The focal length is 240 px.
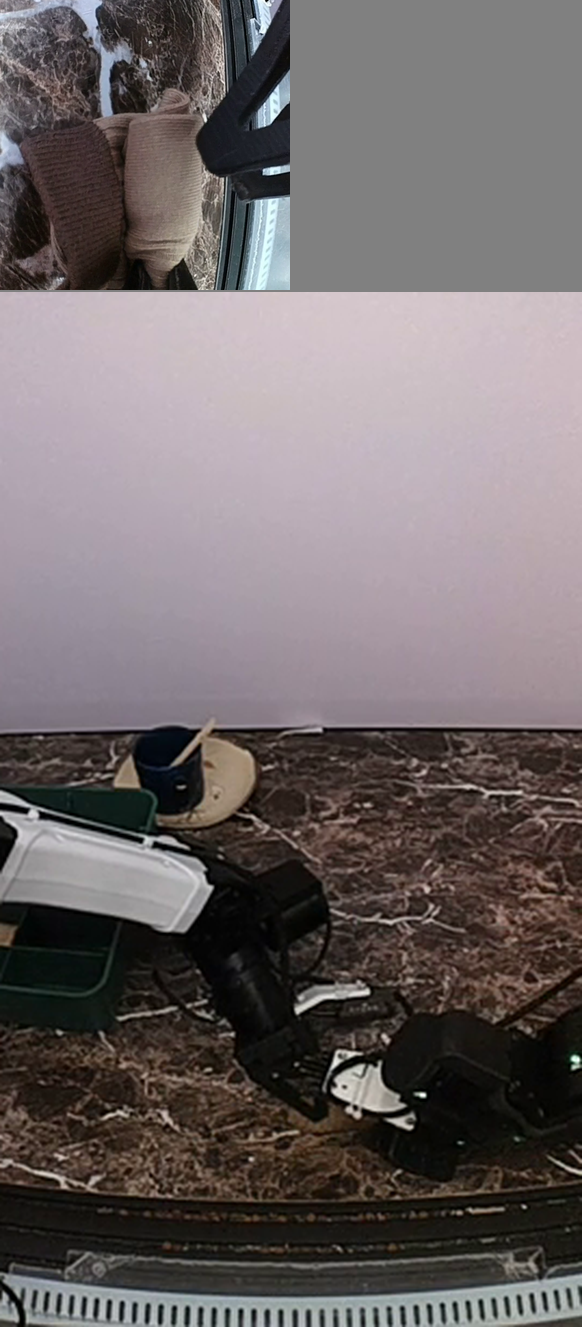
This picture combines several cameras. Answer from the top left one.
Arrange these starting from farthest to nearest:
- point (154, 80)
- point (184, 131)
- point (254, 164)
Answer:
1. point (154, 80)
2. point (184, 131)
3. point (254, 164)

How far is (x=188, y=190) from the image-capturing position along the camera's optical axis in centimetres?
8.0

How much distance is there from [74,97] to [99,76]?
0.58 inches

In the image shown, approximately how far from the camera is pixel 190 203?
0.081 meters

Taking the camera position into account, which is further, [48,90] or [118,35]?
[118,35]

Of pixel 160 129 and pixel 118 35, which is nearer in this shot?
pixel 160 129

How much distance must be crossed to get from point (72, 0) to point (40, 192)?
75 millimetres

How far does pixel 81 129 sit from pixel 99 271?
0.049 metres

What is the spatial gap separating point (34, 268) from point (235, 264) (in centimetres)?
16.7

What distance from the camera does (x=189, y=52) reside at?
5.27 inches

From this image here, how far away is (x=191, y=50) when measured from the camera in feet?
0.444

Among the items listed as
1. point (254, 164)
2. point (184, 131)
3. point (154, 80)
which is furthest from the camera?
point (154, 80)

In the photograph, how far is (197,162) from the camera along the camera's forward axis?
83 millimetres

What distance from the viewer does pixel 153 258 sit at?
75 mm

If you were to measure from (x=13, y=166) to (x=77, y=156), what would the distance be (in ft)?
0.074

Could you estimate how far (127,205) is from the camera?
80mm

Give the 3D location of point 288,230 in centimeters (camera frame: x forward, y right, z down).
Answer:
(28.6, 20.4, 12.4)

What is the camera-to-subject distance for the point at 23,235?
72 mm

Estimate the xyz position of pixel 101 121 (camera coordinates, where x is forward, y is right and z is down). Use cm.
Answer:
(8.7, -1.6, -0.9)

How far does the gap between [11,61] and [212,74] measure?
12.4 centimetres

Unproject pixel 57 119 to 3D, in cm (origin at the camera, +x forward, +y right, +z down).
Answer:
(8.2, -3.1, -0.9)

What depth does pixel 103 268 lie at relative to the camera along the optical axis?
0.246ft
